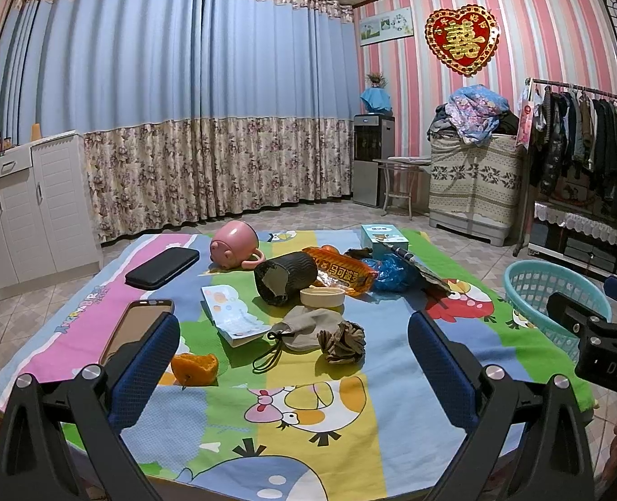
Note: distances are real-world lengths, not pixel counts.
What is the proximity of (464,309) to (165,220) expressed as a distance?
8.015 ft

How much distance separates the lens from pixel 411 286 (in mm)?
429

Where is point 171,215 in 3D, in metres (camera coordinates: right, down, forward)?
(-1.219, -0.301, 2.273)

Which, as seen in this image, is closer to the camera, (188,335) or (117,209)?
(188,335)

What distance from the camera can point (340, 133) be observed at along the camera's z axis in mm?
3055

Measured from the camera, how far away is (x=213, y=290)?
383 mm

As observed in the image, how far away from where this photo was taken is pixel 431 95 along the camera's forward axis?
2.389m

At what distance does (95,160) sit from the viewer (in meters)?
1.659

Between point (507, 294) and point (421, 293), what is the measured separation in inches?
6.05

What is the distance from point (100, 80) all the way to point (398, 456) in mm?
2663

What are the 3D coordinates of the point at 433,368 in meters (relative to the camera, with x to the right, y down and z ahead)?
(0.045, 0.043, 0.087)

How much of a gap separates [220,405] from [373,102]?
10.438 ft

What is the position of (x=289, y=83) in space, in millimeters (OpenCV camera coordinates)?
(-180, -1735, 2536)

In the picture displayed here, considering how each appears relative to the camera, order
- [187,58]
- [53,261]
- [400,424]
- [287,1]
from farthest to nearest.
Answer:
[287,1] > [187,58] > [53,261] > [400,424]

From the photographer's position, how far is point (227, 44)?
2.007m

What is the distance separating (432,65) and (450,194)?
145.2cm

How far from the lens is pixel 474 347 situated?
0.273 m

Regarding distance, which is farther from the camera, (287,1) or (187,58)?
(287,1)

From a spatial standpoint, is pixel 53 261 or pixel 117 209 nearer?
pixel 53 261

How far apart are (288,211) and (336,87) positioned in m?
1.594

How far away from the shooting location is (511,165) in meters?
1.640

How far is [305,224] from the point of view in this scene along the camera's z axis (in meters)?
2.445

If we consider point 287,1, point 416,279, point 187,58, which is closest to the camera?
point 416,279
